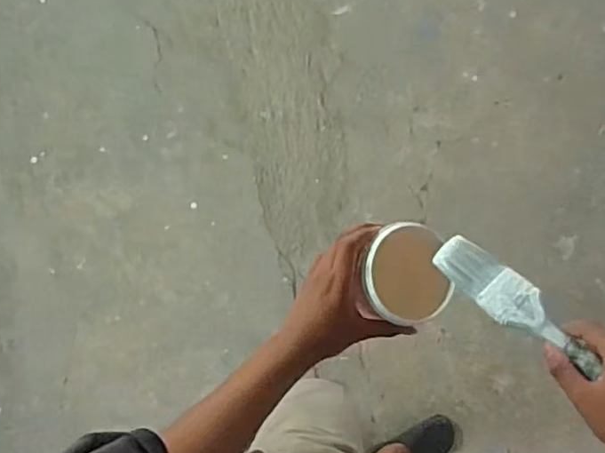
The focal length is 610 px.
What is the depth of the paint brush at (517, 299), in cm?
59.1
